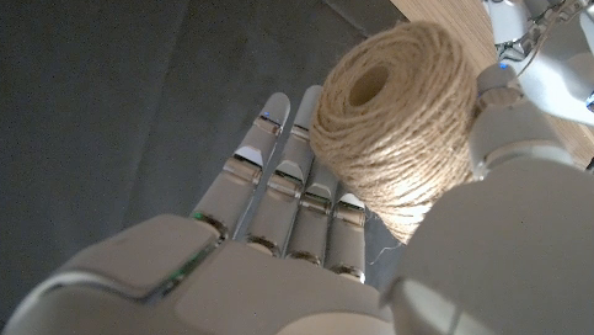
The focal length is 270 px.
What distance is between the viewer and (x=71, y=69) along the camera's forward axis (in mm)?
474

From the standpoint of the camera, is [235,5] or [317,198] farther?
[235,5]

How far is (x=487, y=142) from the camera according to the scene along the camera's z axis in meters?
0.07

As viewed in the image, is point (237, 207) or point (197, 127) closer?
point (237, 207)

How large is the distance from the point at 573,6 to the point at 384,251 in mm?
499

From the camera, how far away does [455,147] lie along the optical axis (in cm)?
8.7

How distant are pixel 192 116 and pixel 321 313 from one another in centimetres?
50.0

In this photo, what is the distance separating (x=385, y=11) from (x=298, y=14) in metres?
0.17

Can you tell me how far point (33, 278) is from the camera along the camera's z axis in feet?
1.72

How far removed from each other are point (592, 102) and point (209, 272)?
286 millimetres

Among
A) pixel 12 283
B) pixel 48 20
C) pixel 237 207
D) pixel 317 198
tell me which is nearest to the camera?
pixel 237 207

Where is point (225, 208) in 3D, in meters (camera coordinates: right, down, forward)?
(-0.025, 0.014, 0.098)

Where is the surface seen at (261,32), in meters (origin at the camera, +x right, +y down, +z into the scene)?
(-0.059, -0.212, 0.502)

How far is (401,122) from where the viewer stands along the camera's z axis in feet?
0.29

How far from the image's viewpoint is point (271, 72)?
51.6 cm

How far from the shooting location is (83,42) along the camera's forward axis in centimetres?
47.1

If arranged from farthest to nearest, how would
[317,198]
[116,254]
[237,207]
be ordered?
[317,198] > [237,207] > [116,254]

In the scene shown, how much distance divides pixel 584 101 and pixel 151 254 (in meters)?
0.30

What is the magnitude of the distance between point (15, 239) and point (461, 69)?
69.5 cm

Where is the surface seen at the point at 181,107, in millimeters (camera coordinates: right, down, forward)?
(-198, -92, 505)

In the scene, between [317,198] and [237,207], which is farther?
[317,198]

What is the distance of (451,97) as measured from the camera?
84mm

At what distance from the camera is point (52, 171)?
495 millimetres
